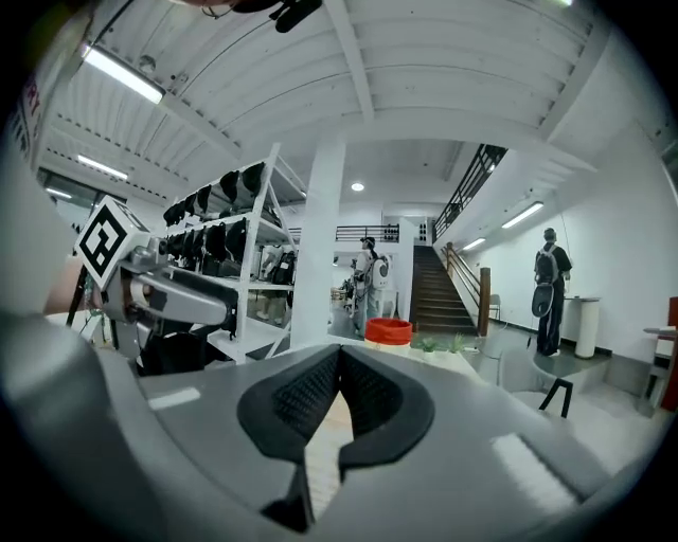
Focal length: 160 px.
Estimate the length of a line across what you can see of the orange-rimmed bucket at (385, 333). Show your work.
Physical size ≈ 16.1 cm
Edges: (366, 330), (410, 339)
Size in pixels = √((410 - 366)² + (339 - 330)²) = 45 px
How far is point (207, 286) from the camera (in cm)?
18.6
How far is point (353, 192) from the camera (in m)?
6.964
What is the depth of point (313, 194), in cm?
130.2
